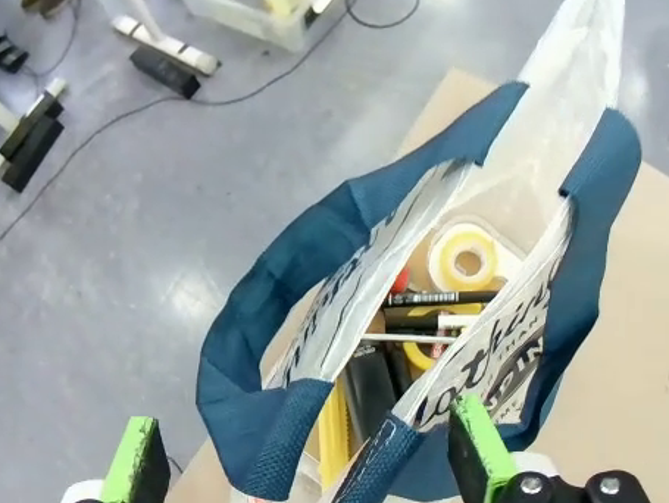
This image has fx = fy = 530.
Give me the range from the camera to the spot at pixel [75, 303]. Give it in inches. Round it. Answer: 53 in
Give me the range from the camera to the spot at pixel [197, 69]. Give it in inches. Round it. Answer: 58 in
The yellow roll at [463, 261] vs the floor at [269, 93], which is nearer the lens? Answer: the yellow roll
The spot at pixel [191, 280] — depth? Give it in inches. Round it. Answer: 52 in
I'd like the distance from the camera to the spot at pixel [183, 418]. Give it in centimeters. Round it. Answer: 120 cm
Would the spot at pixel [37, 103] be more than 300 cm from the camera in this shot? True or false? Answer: false
